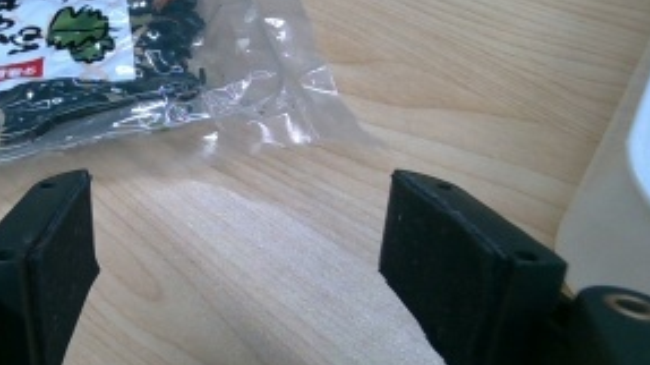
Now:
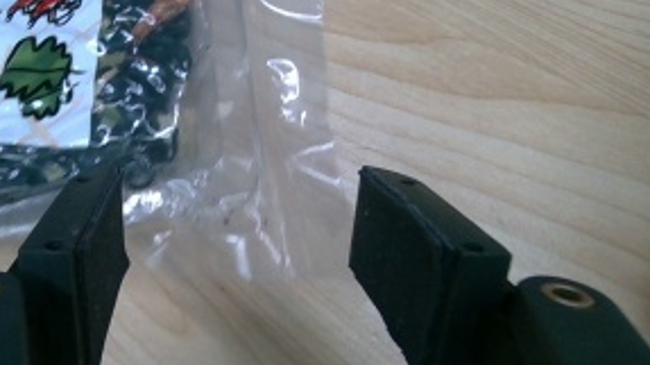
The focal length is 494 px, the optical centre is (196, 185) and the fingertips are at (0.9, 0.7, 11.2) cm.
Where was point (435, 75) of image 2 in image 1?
[373, 89]
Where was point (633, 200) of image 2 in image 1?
[531, 186]
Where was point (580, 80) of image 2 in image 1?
[488, 94]
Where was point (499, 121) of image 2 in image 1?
[425, 125]
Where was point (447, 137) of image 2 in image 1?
[383, 137]
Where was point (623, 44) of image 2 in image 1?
[520, 68]
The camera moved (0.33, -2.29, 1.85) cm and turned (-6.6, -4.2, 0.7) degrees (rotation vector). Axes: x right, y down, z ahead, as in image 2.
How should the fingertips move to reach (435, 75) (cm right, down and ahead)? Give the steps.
In image 1: (373, 89)
Lens distortion: small
With the camera's turn undone = (373, 89) rotated by (6.6, 4.2, -0.7) degrees = (420, 22)
Shift in y = 22 − 75 = -53 px
Pixels from centre = 22 − 185 = -163 px
Depth = (focal length × move down − pixels from centre × move ahead) ÷ shift = (494 × (-2.29) − (-163) × 1.85) ÷ (-53) = (-1131.26 − (-301.55)) ÷ (-53) = -829.71 ÷ (-53) = 15.7 cm
Right of the camera = (x − centre x) × depth ÷ focal length = (435 − 196) × 15.7 ÷ 494 = 7.6 cm
Down from the camera = (y − centre y) × depth ÷ focal length = (75 − 185) × 15.7 ÷ 494 = -3.5 cm
From the fingertips = (right, down, depth) − fingertips = (7.6, -3.5, 15.7) − (0.9, 0.7, 11.2) = (6.7, -4.2, 4.5) cm
Between the fingers? no
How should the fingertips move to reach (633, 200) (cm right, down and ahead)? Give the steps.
In image 1: (531, 186)
Lens distortion: small
With the camera's turn undone = (531, 186) rotated by (6.6, 4.2, -0.7) degrees = (589, 123)
Shift in y = 123 − 200 = -77 px
Pixels from centre = 123 − 185 = -62 px
Depth = (focal length × move down − pixels from centre × move ahead) ÷ shift = (494 × (-2.29) − (-62) × 1.85) ÷ (-77) = (-1131.26 − (-114.7)) ÷ (-77) = -1016.56 ÷ (-77) = 13.2 cm
Right of the camera = (x − centre x) × depth ÷ focal length = (633 − 196) × 13.2 ÷ 494 = 11.7 cm
Down from the camera = (y − centre y) × depth ÷ focal length = (200 − 185) × 13.2 ÷ 494 = 0.4 cm
From the fingertips = (right, down, depth) − fingertips = (11.7, 0.4, 13.2) − (0.9, 0.7, 11.2) = (10.8, -0.3, 2.0) cm
Between the fingers? no
